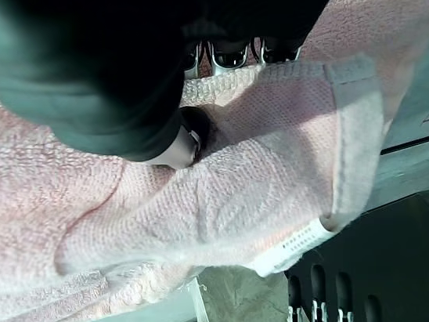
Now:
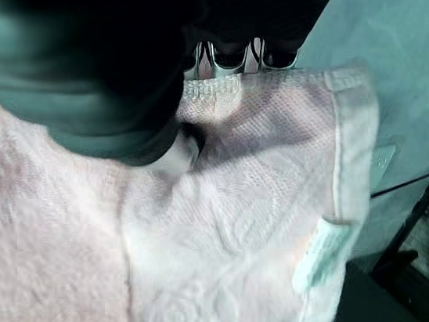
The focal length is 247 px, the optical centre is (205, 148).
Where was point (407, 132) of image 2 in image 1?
out of view
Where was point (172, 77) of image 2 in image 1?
on the gripper
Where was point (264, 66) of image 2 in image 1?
moved
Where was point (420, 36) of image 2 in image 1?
out of view
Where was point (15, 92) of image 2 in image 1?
on the gripper
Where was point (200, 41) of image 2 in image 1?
on the gripper
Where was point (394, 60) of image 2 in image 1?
out of view
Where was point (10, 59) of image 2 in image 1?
on the gripper
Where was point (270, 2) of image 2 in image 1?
on the gripper
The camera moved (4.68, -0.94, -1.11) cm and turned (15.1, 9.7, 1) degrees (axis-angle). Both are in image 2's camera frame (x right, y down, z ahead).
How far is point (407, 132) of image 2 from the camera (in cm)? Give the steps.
Same point in image 1: out of view, so can't triangulate
Depth: about 44.5 cm
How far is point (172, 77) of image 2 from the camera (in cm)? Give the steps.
Same point in image 1: it moves with the camera, so can't triangulate
Depth: about 7.6 cm
